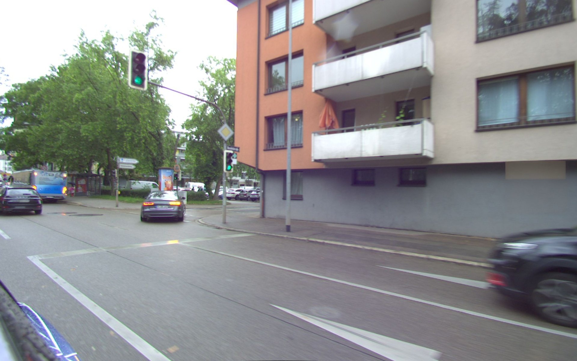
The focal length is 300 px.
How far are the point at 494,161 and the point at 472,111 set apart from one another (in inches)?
65.1

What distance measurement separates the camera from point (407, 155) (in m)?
10.2

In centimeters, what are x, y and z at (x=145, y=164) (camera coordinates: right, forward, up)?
(-1359, 2944, 146)

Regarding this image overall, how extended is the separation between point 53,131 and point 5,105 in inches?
827

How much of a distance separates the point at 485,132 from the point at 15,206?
1963cm

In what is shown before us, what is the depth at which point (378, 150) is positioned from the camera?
410 inches

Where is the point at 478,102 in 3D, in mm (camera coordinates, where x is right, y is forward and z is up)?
(6342, 9752, 2436)

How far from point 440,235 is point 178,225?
33.7 feet

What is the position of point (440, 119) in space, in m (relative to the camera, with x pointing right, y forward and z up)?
(5.28, 10.10, 1.96)

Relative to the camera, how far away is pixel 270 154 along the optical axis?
14.7 m

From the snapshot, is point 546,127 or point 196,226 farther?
point 196,226

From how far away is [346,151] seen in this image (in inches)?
439

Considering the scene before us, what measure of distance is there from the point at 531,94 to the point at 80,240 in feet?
45.0

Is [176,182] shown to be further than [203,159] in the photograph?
No

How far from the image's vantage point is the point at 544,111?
8.75 metres

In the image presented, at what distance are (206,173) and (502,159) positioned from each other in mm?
28026

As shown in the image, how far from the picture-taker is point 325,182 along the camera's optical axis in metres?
13.2

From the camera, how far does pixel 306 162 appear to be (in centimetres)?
1341

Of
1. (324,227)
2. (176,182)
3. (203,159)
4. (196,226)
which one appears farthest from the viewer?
(203,159)

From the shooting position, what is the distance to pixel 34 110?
129ft

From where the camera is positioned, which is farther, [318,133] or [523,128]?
[318,133]

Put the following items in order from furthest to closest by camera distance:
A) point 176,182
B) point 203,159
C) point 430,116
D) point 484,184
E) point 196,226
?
point 203,159 > point 176,182 > point 196,226 > point 430,116 > point 484,184

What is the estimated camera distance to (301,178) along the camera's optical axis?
1480cm
